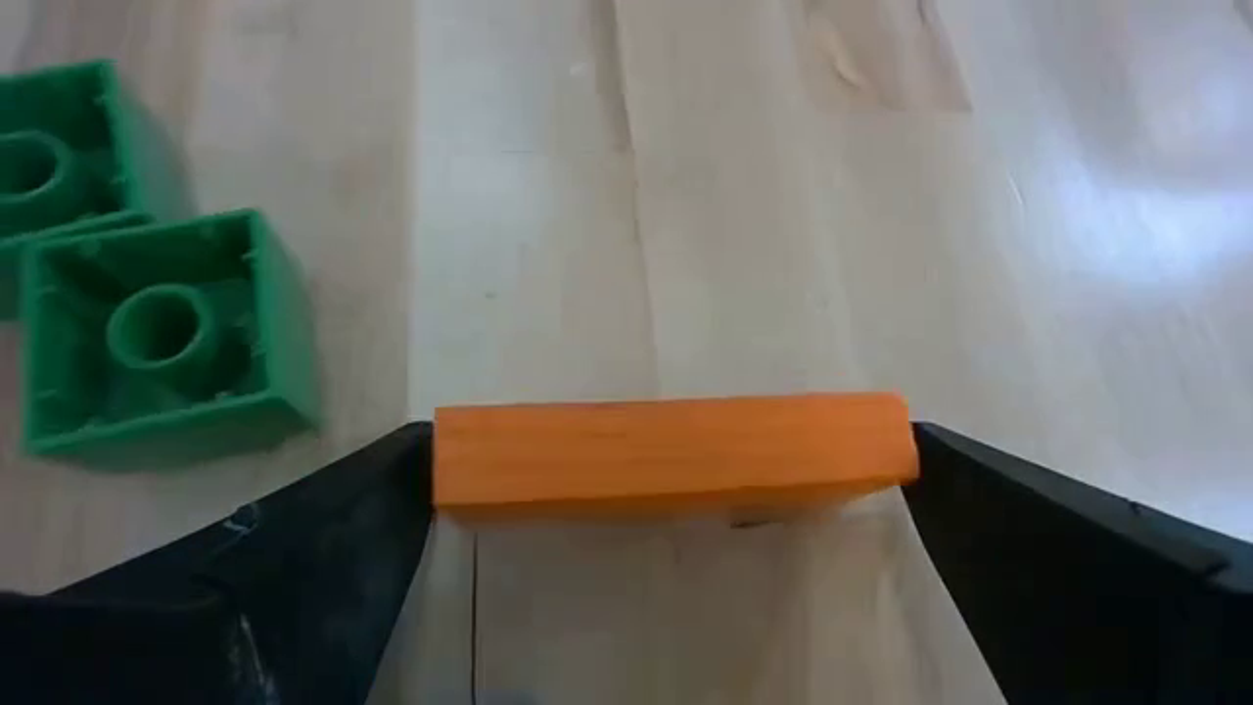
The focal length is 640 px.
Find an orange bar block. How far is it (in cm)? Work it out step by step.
Location: (647, 459)
Endpoints: (436, 465), (913, 448)
Span in the image = sqrt((913 - 436)^2 + (465 - 448)^2) = 477 px
Real span ≈ 7.0 cm
Depth = focal length * real span / span in the image = 640 * 7.0 / 477 = 9.4 cm
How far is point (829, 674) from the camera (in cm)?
10.6
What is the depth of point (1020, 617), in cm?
8.1
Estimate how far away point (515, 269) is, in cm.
12.6
